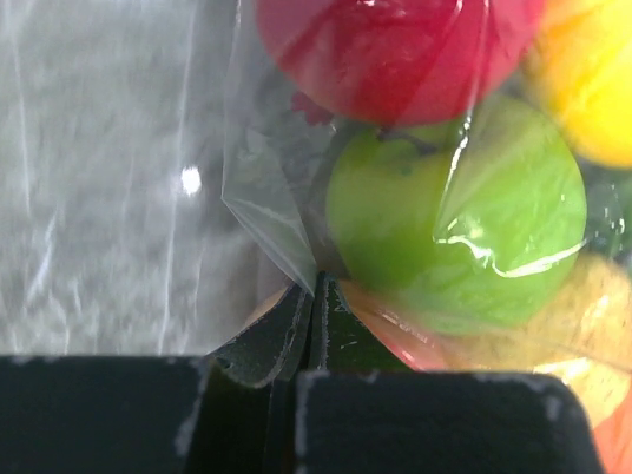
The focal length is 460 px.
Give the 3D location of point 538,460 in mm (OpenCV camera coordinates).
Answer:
(14, 14, 29)

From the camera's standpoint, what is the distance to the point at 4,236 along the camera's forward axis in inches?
6.93

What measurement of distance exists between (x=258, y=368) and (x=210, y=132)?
0.12 m

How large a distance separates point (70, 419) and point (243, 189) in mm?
142

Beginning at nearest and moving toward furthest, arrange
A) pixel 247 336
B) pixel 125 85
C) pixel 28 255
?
pixel 247 336, pixel 125 85, pixel 28 255

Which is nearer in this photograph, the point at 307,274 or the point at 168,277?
the point at 307,274

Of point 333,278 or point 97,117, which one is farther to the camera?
point 97,117

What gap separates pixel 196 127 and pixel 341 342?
0.365 feet

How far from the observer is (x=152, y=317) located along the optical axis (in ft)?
0.66

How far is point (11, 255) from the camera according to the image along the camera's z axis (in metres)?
0.18

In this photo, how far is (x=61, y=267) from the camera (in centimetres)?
18.5

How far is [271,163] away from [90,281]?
9.1cm

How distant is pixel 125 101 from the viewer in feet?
0.53

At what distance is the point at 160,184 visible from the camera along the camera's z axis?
6.94 inches

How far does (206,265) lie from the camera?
19.5cm

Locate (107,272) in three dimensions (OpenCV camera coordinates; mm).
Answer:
(-84, 14, 189)

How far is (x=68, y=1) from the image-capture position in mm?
146
